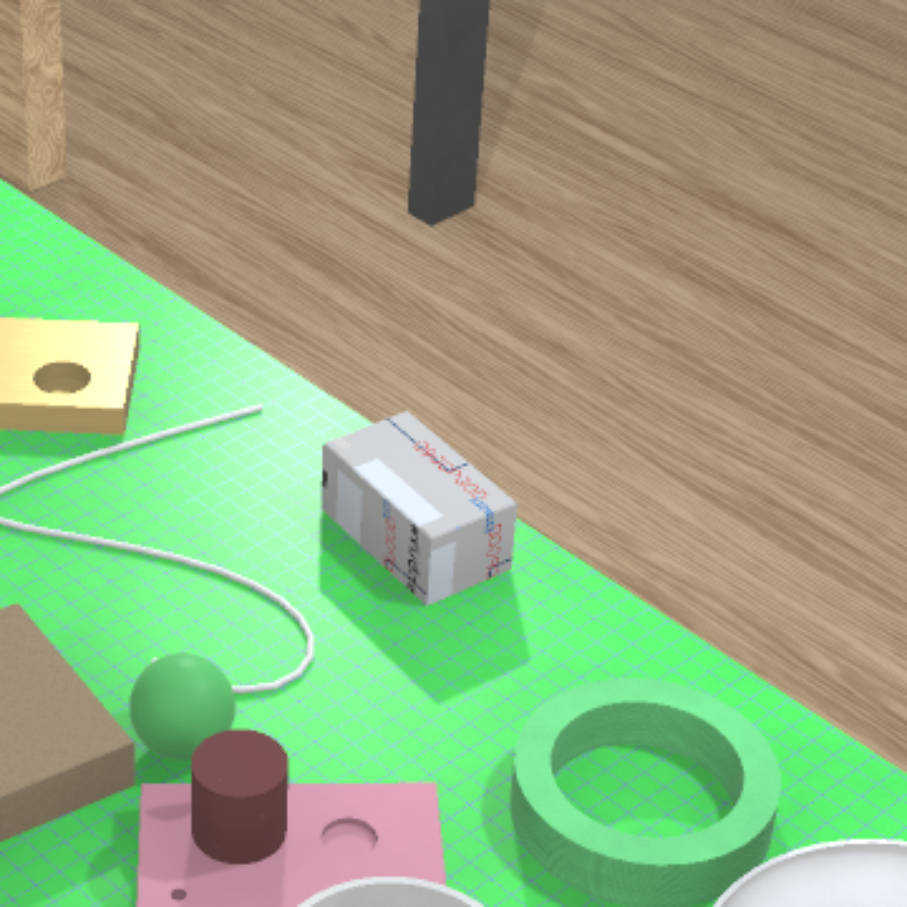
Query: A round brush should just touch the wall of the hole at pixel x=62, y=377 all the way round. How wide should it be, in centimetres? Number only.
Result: 2.8
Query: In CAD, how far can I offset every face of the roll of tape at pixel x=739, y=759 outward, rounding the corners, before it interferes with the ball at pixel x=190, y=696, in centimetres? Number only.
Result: 11.3
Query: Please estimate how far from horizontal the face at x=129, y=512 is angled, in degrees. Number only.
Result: 0
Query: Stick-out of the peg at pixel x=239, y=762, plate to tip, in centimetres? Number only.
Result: 3.6
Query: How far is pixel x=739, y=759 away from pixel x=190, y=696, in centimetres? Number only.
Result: 21.8
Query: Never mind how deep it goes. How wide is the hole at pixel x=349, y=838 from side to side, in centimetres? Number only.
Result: 2.2
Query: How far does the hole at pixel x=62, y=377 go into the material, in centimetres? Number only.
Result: 1.0
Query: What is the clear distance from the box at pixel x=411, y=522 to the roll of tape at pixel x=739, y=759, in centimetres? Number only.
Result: 9.5
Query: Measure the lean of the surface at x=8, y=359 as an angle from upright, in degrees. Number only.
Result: 90
